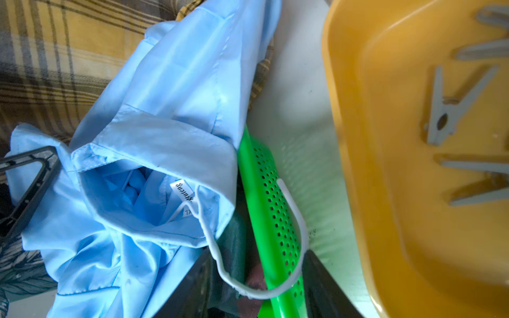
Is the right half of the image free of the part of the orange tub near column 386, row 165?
no
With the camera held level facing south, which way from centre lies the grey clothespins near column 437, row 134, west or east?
west
